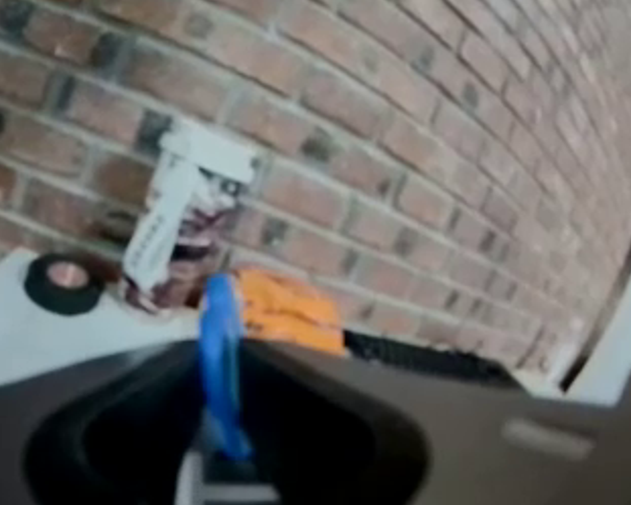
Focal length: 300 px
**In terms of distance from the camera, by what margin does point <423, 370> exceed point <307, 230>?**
Compared with point <307, 230>, point <423, 370> is farther from the lens by 8 cm.

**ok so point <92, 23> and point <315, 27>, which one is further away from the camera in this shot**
From the camera's viewpoint, the farther of point <92, 23> and point <315, 27> is point <315, 27>.

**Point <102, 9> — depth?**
The estimated depth of point <102, 9> from the camera is 18 cm.

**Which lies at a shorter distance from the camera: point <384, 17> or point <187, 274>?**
Looking at point <384, 17> and point <187, 274>, what sits nearer the lens is point <187, 274>.

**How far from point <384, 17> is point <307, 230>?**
distance from point <307, 230> to point <384, 17> is roughly 28 cm

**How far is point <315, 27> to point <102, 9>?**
Straight-line distance, point <315, 27> to point <102, 9>: 23 cm.

